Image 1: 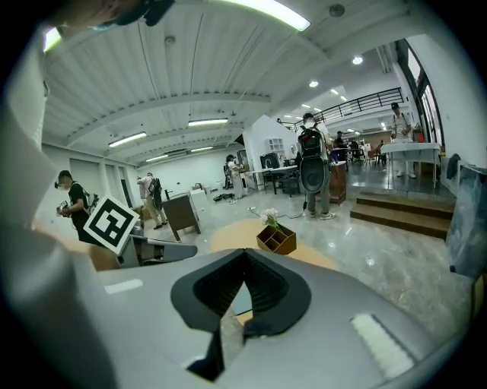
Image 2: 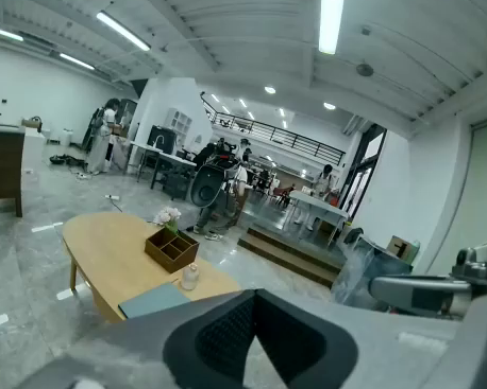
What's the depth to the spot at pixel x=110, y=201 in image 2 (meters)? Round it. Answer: ~1.8 meters
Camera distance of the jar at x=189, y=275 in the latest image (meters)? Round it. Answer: ~0.5 meters
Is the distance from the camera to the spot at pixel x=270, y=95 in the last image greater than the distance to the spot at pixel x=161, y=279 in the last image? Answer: Yes
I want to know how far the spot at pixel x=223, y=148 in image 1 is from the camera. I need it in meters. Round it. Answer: ~5.0 meters
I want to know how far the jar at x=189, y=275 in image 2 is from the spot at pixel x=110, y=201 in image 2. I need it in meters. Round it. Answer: ~2.1 meters
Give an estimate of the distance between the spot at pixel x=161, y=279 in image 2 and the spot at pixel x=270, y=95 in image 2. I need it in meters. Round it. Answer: ~5.7 meters
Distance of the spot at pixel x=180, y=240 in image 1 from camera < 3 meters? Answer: Yes
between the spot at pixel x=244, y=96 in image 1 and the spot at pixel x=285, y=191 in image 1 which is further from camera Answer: The spot at pixel x=285, y=191 in image 1
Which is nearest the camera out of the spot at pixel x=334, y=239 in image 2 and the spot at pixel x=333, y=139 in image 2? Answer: The spot at pixel x=334, y=239 in image 2
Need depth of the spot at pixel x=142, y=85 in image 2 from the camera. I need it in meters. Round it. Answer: ~3.9 meters
